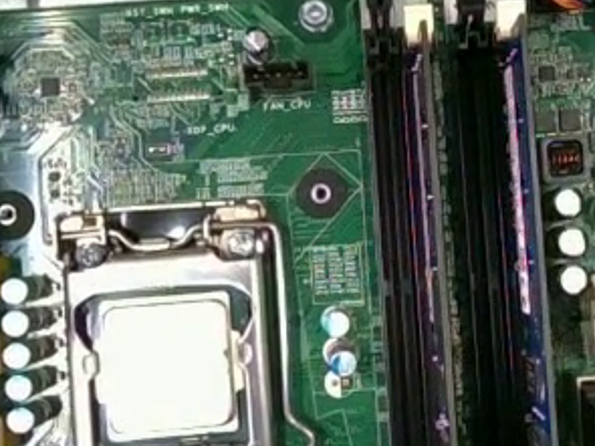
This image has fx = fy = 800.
In this image, the depth of the surface at (247, 344) is roughly 0.190 m.
The actual distance between the surface at (420, 202) and the surface at (160, 416) is close to 0.078 m.
Measured from the camera, the surface at (160, 416) is 0.191 m away.
